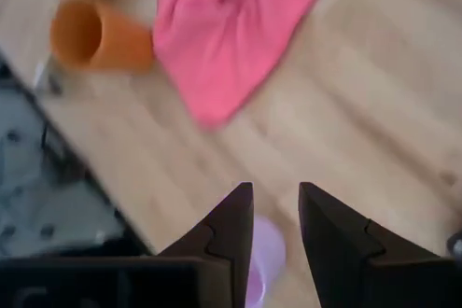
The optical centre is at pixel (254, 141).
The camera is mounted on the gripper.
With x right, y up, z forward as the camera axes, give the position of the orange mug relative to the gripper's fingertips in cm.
[-21.7, 15.6, 28.2]
